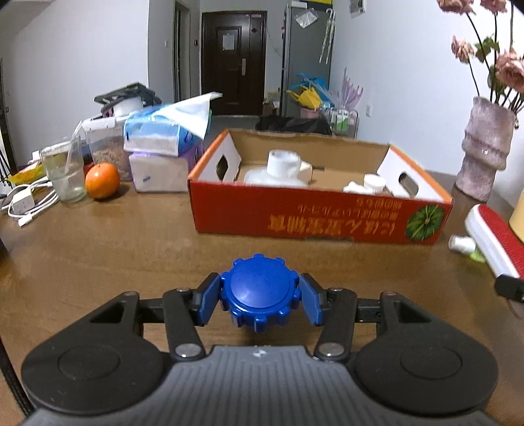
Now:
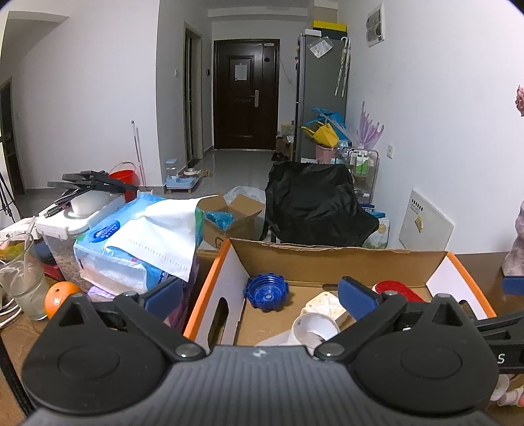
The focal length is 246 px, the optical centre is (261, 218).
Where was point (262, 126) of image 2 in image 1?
[248, 93]
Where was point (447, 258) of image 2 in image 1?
[391, 150]
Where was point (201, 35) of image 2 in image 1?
[189, 7]
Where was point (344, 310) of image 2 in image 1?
[308, 167]
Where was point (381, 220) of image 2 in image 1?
hidden
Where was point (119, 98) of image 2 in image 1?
[112, 69]
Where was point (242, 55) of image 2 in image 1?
[230, 26]
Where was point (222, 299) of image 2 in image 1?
[223, 156]
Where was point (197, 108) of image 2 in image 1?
[186, 76]
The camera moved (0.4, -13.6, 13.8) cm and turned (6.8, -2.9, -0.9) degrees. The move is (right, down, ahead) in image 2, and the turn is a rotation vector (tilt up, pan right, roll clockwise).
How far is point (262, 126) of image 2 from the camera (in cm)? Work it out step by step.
Same point in image 1: (248, 93)
Lens distortion: too large to triangulate
Estimated depth ≈ 419.0 cm
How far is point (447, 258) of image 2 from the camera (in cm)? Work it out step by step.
Same point in image 1: (391, 150)
Lens distortion: too large to triangulate
Estimated depth ≈ 27.6 cm
